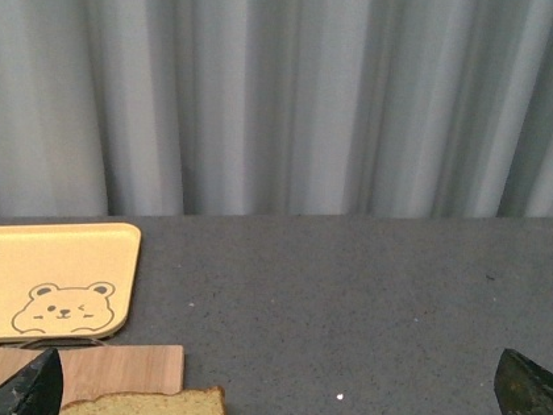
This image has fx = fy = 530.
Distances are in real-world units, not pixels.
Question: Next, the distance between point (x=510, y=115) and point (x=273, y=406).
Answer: Around 52.3 centimetres.

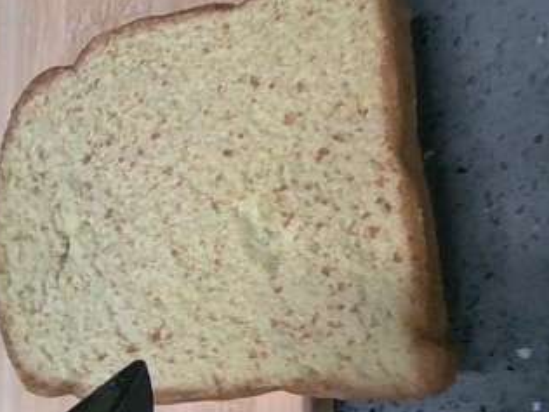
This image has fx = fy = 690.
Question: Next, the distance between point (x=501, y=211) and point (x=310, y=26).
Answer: Around 6.9 centimetres.

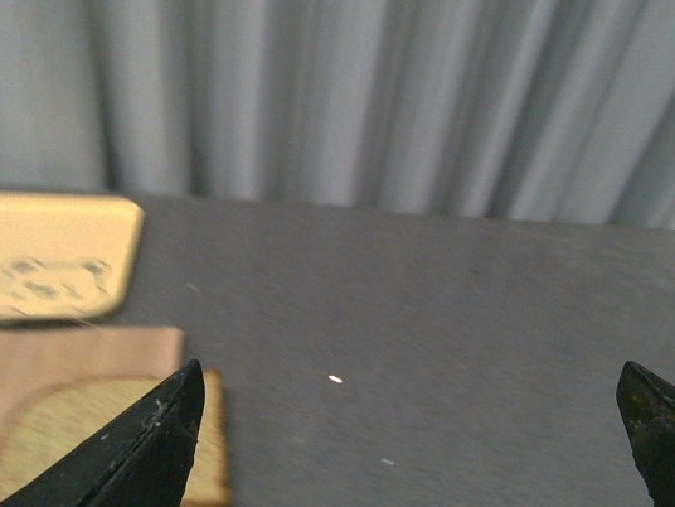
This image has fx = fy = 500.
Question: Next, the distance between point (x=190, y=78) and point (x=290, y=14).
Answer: Around 15.1 centimetres.

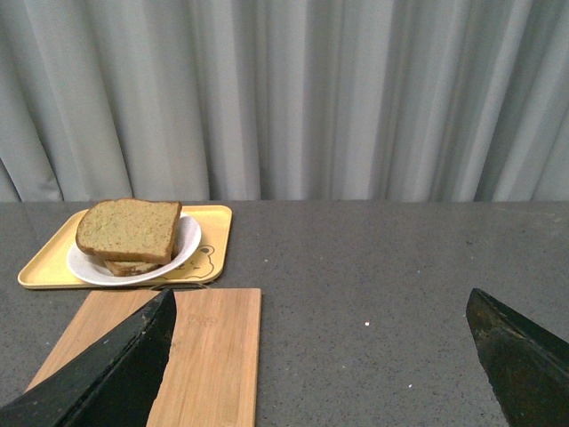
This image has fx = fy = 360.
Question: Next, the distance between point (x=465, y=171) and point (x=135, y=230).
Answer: Around 65.0 centimetres.

